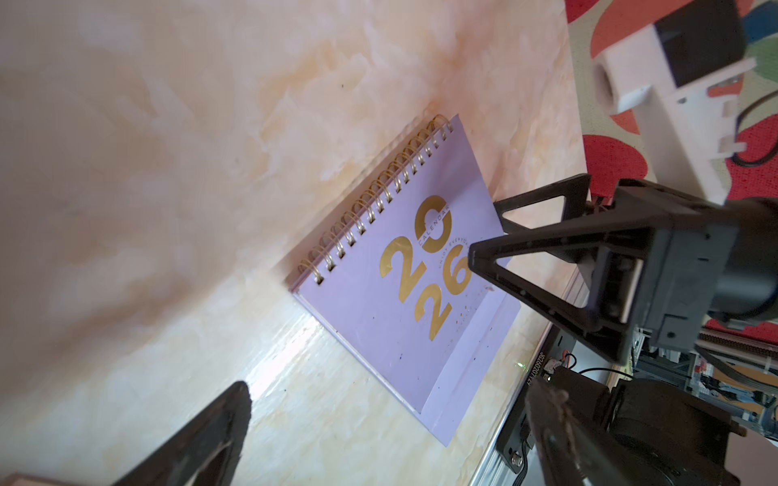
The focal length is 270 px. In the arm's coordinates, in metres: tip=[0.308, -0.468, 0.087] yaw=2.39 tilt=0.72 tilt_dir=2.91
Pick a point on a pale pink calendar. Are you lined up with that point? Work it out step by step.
Pale pink calendar: at (390, 287)
Going straight down, the gripper lands at: (306, 320)
Offset right in the picture ~ 0.055 m
Offset up in the picture ~ 0.009 m
Picture right, in the arm's axes = (cos(yaw), sin(yaw)) = (cos(2.39), sin(2.39)) = (-0.731, 0.683)
Picture up, in the arm's axes = (-sin(yaw), cos(yaw)) = (-0.683, -0.731)
Move = offset right * picture right + offset up * picture up = 0.055 * (-0.731, 0.683) + 0.009 * (-0.683, -0.731) = (-0.046, 0.031) m
Goal = tip + move = (0.308, -0.468) + (-0.046, 0.031) = (0.262, -0.437) m
Length of the move = sqrt((-0.046)**2 + 0.031**2) = 0.055 m
Lined up (within 0.02 m)? 0.055 >= 0.02, so no
